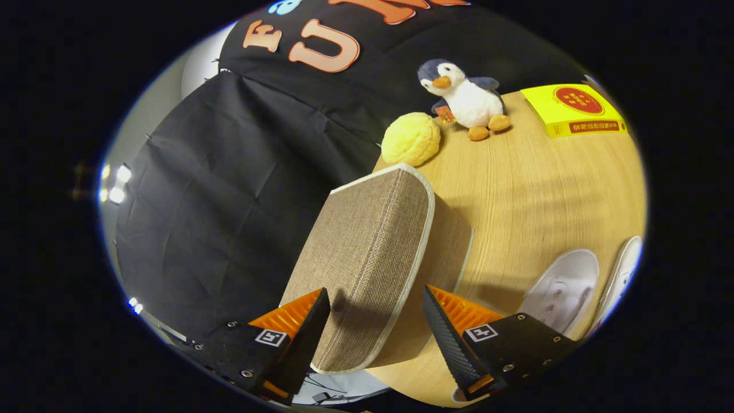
Of the point at (x=293, y=92) and the point at (x=515, y=203), is the latter farther from the camera?
Options: No | Yes
No

How far off is the wooden table at (x=533, y=189) from whoever took this picture?
Options: 0.116 m | 0.204 m | 0.358 m
0.204 m

Measure the brown fabric storage box at (x=373, y=241) to the point at (x=281, y=326), straight line.
Options: 0.594 m | 0.187 m | 0.334 m | 0.105 m
0.105 m

